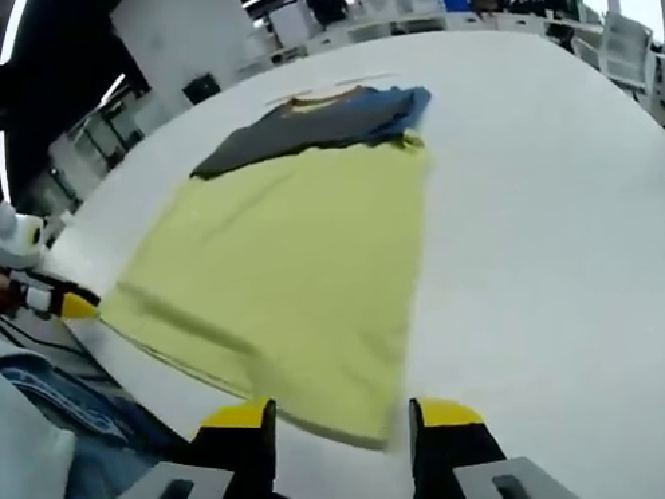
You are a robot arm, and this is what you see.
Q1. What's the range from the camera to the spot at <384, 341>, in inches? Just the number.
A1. 5.4

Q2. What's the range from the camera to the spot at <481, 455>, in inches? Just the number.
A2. 2.2

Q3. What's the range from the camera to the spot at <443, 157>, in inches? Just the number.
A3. 8.8

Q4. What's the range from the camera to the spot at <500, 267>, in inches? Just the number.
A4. 5.5

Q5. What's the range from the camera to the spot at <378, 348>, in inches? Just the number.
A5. 5.3

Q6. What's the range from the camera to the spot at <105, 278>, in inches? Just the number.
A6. 13.4

